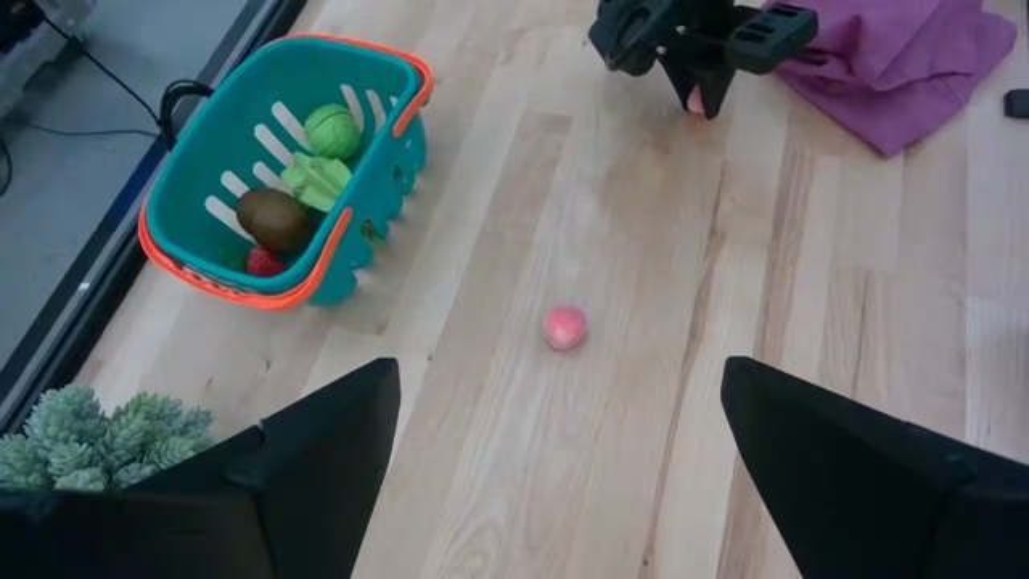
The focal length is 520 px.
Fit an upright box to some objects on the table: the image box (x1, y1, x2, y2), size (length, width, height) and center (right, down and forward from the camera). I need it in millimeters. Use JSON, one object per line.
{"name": "teal plastic basket", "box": [140, 35, 433, 309], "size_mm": [229, 166, 101], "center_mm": [-169, -88, 433]}

